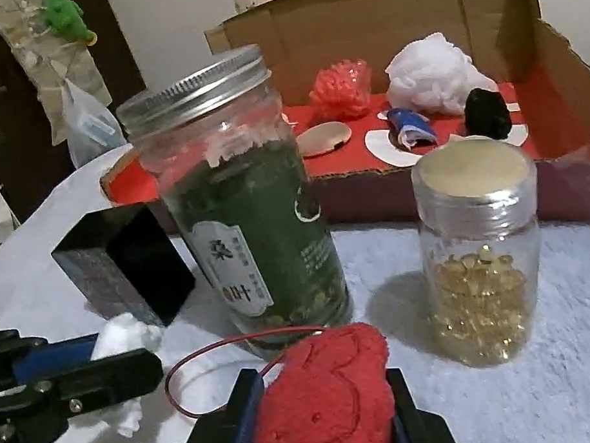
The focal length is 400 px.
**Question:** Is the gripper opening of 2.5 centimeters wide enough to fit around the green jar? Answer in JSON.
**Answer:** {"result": false}

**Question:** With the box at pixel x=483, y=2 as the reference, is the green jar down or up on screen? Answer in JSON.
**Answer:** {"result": "down"}

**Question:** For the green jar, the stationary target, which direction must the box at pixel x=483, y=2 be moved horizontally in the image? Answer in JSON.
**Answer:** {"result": "left"}

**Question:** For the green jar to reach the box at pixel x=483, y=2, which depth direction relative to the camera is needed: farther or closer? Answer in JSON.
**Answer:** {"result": "farther"}

